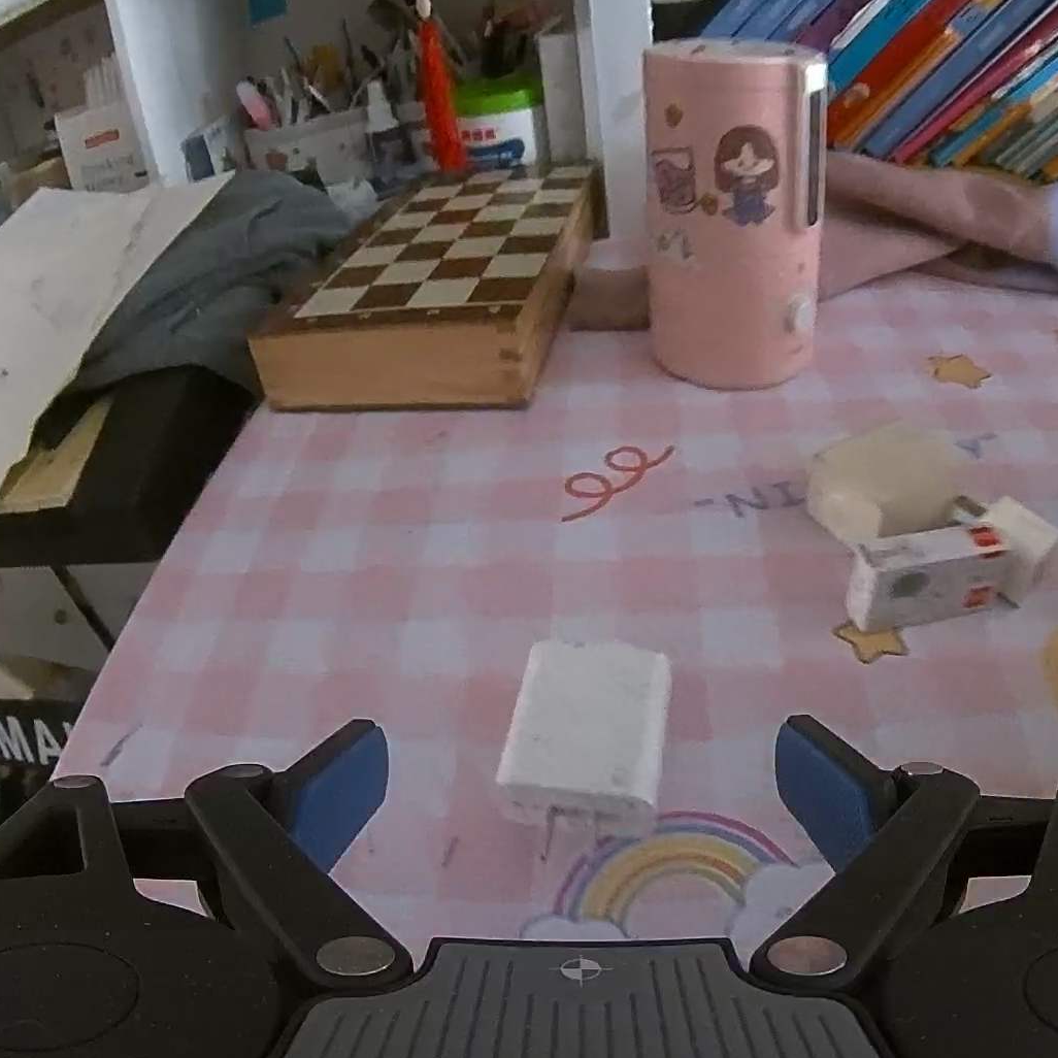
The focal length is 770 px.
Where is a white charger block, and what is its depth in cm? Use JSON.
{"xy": [588, 738], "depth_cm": 20.6}
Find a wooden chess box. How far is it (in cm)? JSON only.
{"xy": [438, 288], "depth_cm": 37.2}
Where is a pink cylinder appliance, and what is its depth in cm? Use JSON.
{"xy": [732, 216], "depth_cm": 30.8}
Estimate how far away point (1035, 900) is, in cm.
6.1
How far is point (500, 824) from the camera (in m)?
0.216
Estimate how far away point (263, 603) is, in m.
0.287
